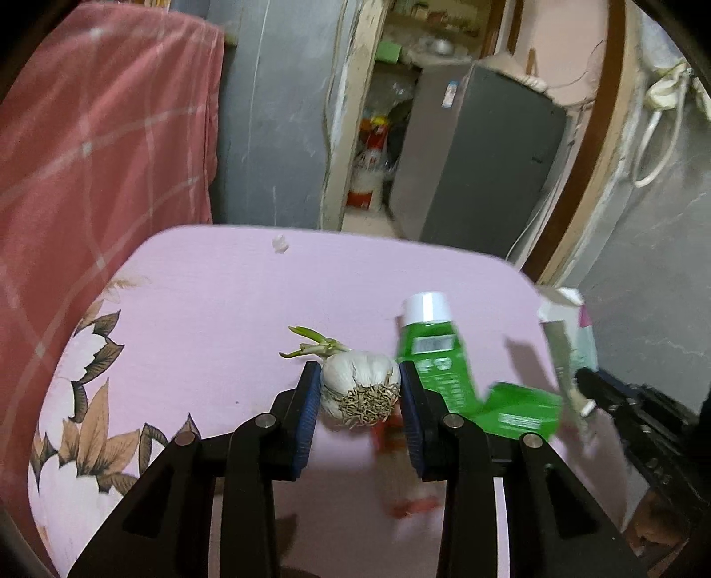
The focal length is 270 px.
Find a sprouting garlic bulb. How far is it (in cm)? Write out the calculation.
Pixel: (359, 382)
Edge pixels: (358, 425), (362, 351)
Span in pixels = √((362 - 358)² + (425 - 351)²) = 74 px
True span ≈ 3.1 cm
Distance from the camera = focal length × true span / span in pixels = 270 × 3.1 / 74 = 11.3 cm
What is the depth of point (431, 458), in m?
0.065
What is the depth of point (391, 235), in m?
1.281
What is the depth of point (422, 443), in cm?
7.0
